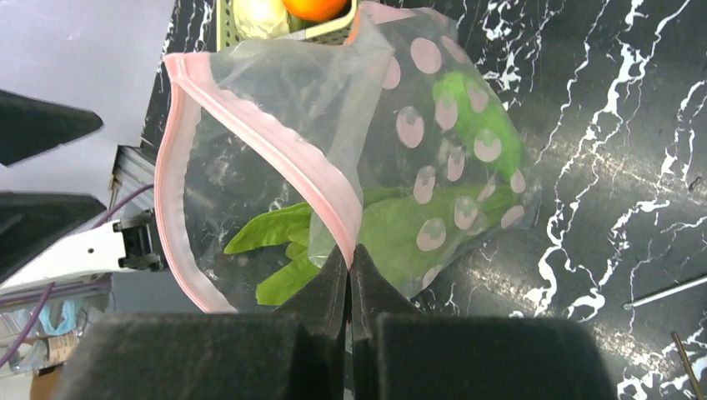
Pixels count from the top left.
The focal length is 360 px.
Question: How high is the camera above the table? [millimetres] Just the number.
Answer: 408

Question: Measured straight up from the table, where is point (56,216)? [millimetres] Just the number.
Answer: 313

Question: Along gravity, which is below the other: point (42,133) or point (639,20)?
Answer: point (639,20)

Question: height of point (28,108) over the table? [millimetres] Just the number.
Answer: 304

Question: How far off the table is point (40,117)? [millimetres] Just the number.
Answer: 297

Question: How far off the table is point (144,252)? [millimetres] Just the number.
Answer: 136

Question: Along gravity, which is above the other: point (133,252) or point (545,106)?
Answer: point (133,252)

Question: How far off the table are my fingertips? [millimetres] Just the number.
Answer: 279

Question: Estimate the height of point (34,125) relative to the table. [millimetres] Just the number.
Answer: 298

